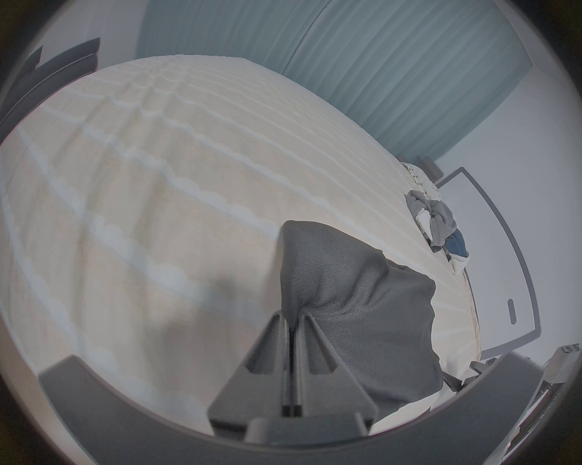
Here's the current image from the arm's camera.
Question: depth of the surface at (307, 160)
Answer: 10.0 inches

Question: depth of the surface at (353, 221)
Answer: 9.2 inches

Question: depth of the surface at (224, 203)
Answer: 5.5 inches

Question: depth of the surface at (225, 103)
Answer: 9.1 inches

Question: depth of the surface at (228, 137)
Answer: 7.4 inches

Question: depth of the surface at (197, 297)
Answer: 3.7 inches

